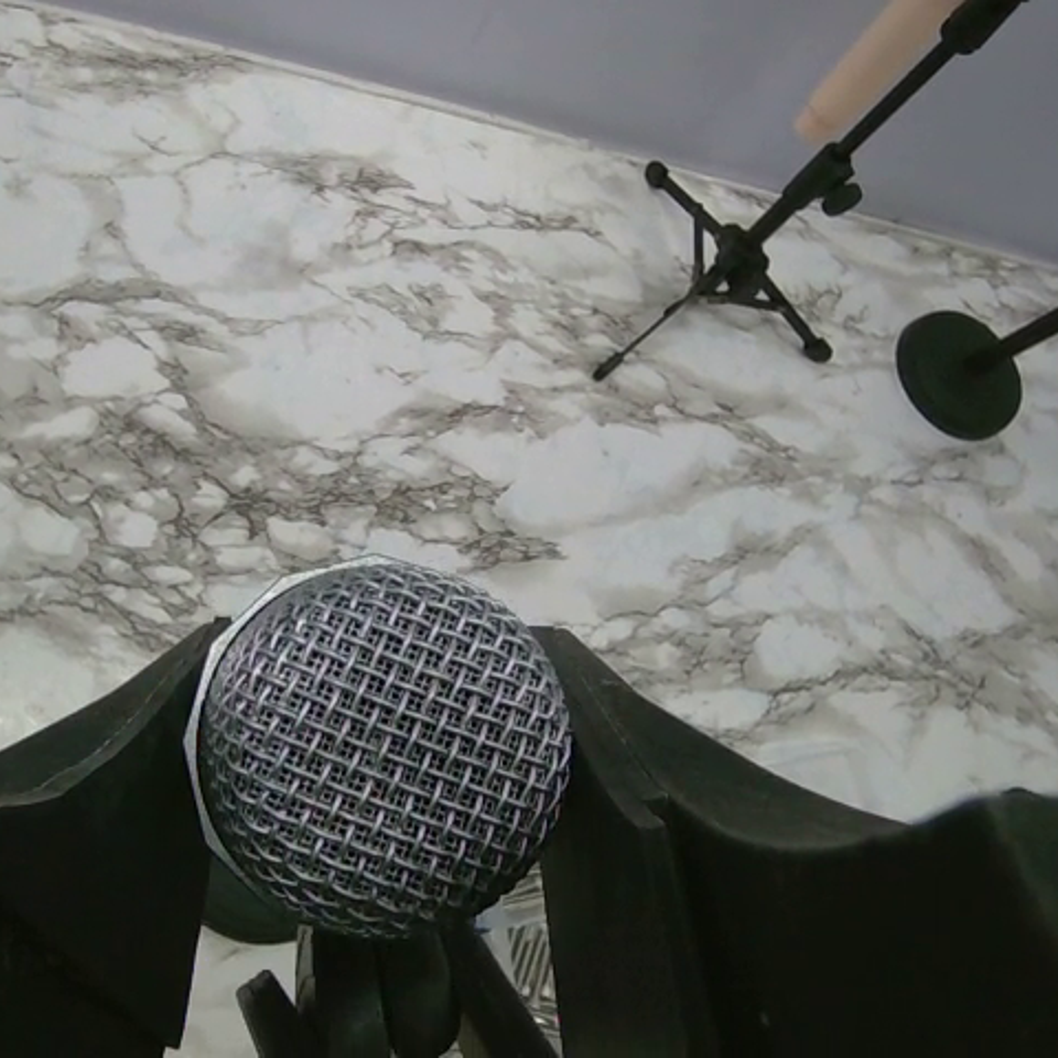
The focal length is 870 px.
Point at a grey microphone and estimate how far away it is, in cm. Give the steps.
Pixel: (380, 743)
Endpoints: (328, 928), (429, 569)
Apparent size = √((429 - 328)² + (928 - 569)²) = 373 px
Actual size ≈ 4.7 cm
Distance = focal length · actual size / apparent size = 870 · 4.7 / 373 = 11.0 cm
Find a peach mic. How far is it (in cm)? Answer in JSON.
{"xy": [893, 42], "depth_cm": 49.6}
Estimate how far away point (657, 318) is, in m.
0.624
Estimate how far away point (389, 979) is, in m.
0.158
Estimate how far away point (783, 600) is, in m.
0.582
